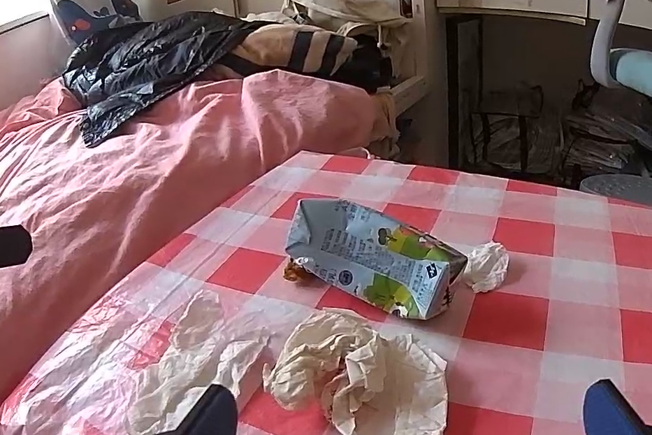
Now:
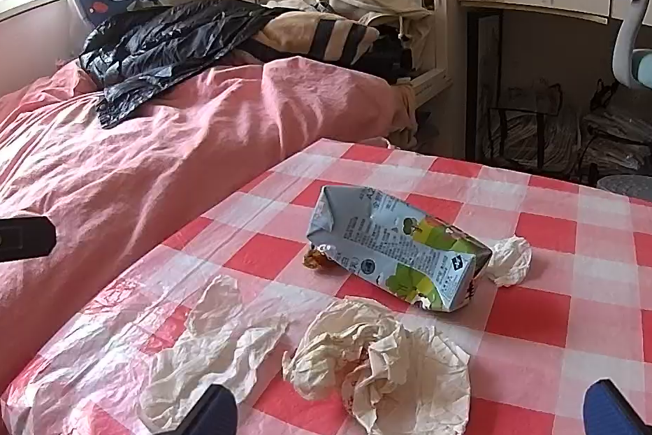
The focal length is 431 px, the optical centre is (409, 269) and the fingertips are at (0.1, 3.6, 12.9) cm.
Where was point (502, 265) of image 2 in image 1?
[479, 270]
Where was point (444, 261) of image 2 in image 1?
[419, 270]
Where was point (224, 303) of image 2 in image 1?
[207, 318]
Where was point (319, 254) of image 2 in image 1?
[297, 267]
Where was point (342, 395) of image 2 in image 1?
[322, 404]
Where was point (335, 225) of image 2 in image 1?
[312, 238]
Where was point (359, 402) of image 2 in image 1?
[338, 411]
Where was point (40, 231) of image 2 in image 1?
[15, 240]
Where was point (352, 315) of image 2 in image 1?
[330, 326]
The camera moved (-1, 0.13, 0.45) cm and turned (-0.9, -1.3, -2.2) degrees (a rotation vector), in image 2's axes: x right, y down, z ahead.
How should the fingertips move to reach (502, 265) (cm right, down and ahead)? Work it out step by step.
In image 1: (479, 270)
Lens distortion: too large to triangulate
Estimated depth ≈ 33.0 cm
Right of the camera = (x − centre x) × depth ÷ focal length = (502 − 409) × 33.0 ÷ 431 = 7.1 cm
Down from the camera = (y − centre y) × depth ÷ focal length = (265 − 269) × 33.0 ÷ 431 = -0.3 cm
From the fingertips = (right, down, depth) − fingertips = (7.1, -0.3, 33.0) − (0.1, 3.6, 12.9) = (7.0, -3.9, 20.1) cm
Is that point where the fingertips would close? no
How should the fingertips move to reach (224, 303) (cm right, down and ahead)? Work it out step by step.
In image 1: (207, 318)
Lens distortion: too large to triangulate
Estimated depth ≈ 28.4 cm
Right of the camera ≈ -13.0 cm
Down from the camera ≈ 2.4 cm
From the fingertips = (right, down, depth) − fingertips = (-13.0, 2.4, 28.4) − (0.1, 3.6, 12.9) = (-13.1, -1.2, 15.5) cm
Is that point where the fingertips would close? no
